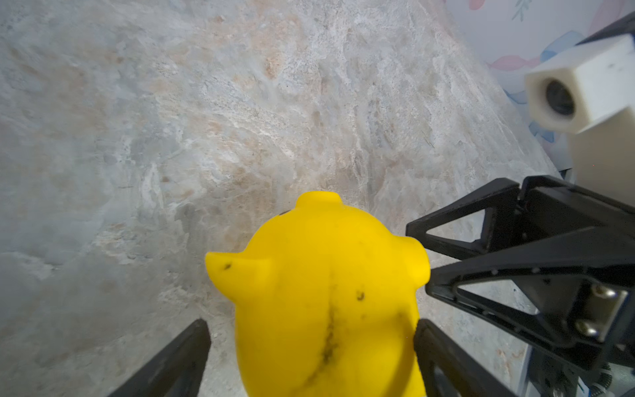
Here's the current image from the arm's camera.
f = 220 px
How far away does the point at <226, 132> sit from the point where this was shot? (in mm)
186 mm
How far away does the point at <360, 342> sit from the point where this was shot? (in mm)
84 mm
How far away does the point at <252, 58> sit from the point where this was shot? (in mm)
212 mm
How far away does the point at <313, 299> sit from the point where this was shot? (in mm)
88 mm
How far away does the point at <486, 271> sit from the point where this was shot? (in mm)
115 mm
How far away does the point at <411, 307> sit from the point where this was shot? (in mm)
97 mm
